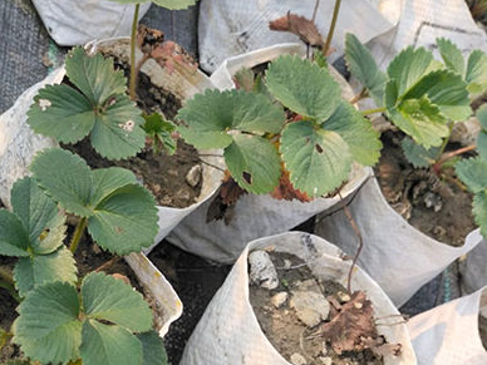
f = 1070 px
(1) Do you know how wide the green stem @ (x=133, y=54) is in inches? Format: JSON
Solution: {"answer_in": 0.2}
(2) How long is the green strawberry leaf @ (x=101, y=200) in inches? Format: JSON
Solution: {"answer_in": 4.5}
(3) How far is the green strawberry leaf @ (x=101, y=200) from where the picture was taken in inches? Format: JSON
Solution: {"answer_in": 33.3}
